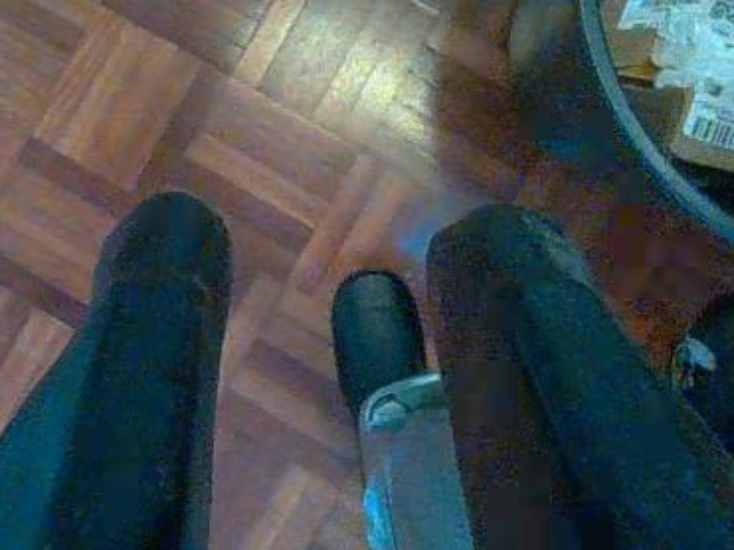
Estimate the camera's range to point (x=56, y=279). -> 62.0 centimeters
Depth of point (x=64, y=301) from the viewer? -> 62.3 centimeters
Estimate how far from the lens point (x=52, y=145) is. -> 60.5 centimeters
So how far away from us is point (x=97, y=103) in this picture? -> 60.4 centimeters
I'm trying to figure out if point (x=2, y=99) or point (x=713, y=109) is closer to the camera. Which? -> point (x=713, y=109)
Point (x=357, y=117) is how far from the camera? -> 62.0 centimeters
